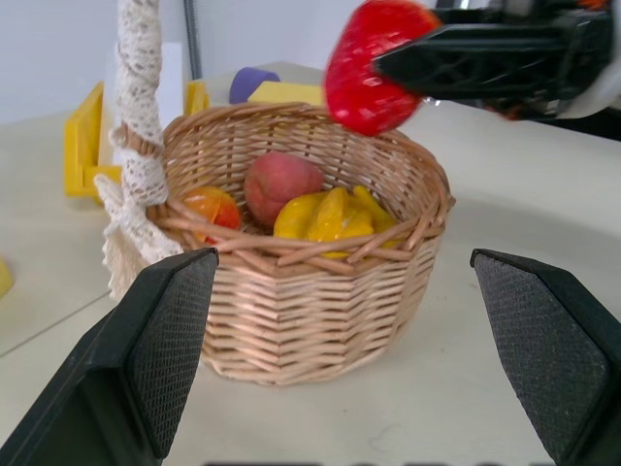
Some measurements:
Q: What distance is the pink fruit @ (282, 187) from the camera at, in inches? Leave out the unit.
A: 12
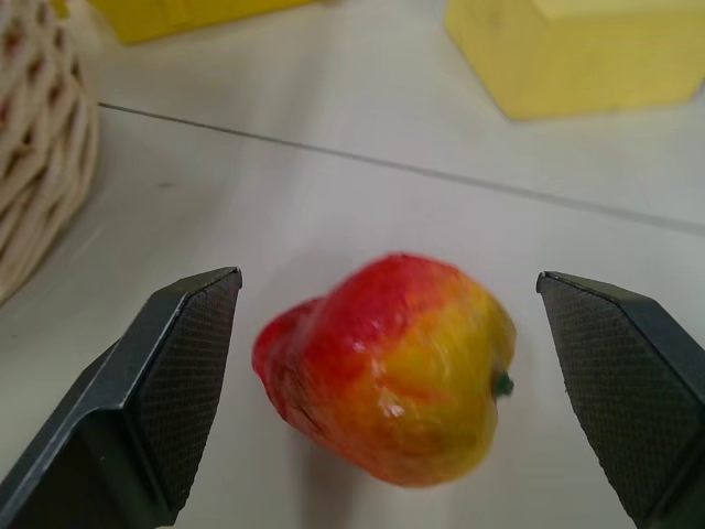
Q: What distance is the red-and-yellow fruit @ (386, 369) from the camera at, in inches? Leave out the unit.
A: 3
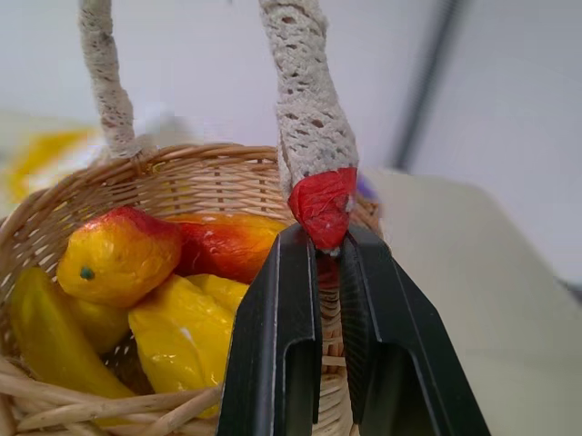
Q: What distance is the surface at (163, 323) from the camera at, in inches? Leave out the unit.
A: 7
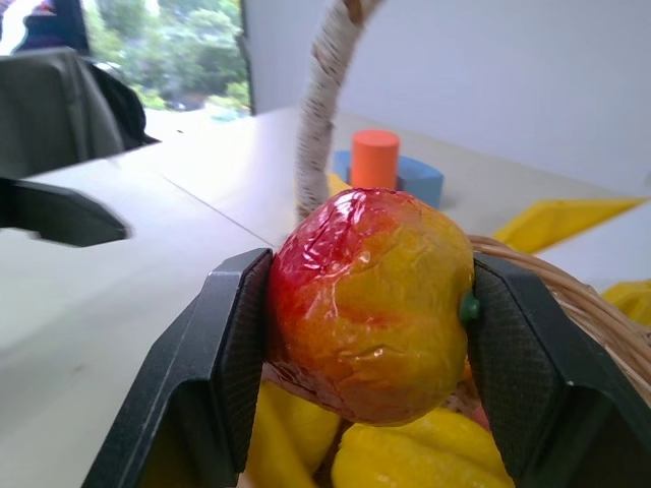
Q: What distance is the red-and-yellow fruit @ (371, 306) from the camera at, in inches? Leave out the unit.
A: 3
